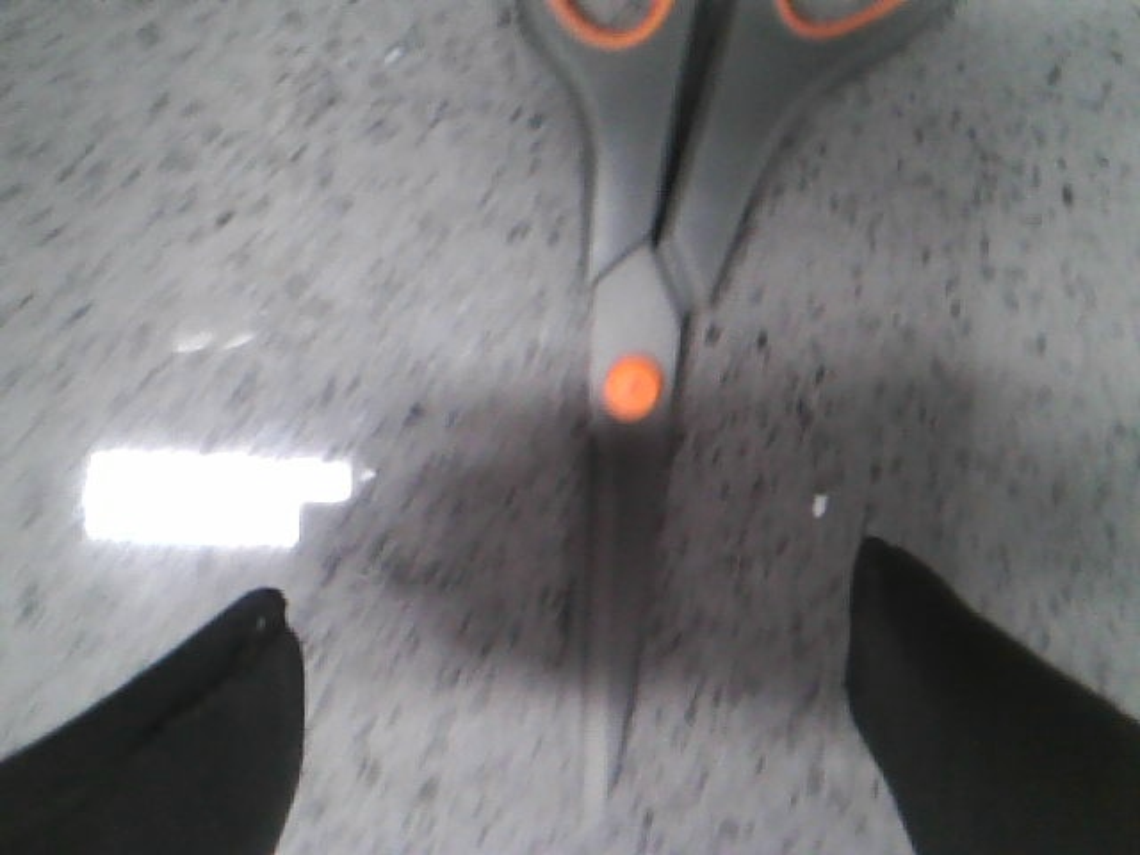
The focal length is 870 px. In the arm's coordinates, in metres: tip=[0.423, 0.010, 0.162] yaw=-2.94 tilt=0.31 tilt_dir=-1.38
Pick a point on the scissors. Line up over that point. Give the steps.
Scissors: pixel (690, 93)
Spot straight below the gripper: (583, 573)
Offset right in the image: about 0.019 m
Offset up in the image: about 0.083 m
Image right, in the arm's axes = (cos(yaw), sin(yaw)) = (cos(-2.94), sin(-2.94)) = (-0.980, -0.200)
Image up, in the arm's axes = (-sin(yaw), cos(yaw)) = (0.200, -0.980)
Move = offset right * image right + offset up * image up = 0.019 * (-0.980, -0.200) + 0.083 * (0.200, -0.980) = (-0.002, -0.085) m
New position = tip + move = (0.423, 0.010) + (-0.002, -0.085) = (0.421, -0.075) m
Distance to move = sqrt((-0.002)^2 + (-0.085)^2) = 0.085 m
Already lined up (within 0.02 m)? 0.085 >= 0.02, so no
